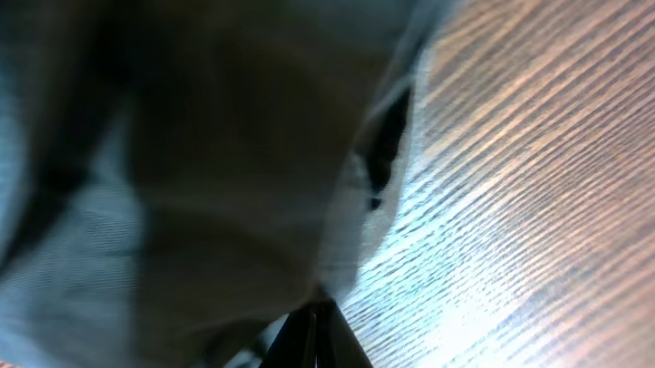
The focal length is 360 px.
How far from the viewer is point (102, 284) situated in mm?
98

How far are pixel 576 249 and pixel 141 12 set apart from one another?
0.477 feet

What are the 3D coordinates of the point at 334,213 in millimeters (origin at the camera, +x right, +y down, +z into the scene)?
(2, 8, 102)

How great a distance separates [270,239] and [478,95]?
68mm

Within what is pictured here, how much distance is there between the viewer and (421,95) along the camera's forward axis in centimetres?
9.4

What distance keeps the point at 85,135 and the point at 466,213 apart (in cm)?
10.4

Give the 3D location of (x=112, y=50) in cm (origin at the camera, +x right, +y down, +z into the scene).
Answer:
(-4.6, -2.9, 7.7)

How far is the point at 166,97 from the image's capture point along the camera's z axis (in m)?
0.08

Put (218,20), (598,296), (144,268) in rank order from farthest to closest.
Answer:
(598,296) > (144,268) > (218,20)

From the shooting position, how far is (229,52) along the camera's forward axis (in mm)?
81

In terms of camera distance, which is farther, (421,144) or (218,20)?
(421,144)

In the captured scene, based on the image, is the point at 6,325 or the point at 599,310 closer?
the point at 6,325

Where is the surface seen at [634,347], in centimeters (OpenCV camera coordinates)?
(12.7, 6.8, 15.1)

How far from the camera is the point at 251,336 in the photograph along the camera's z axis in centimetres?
11.3

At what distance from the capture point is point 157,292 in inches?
4.01

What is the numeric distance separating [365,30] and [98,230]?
0.08m

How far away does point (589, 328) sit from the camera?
0.464 feet

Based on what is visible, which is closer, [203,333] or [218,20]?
[218,20]

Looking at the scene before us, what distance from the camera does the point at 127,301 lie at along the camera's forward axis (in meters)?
0.10

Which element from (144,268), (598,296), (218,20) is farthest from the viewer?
(598,296)

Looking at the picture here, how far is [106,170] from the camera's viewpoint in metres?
0.09
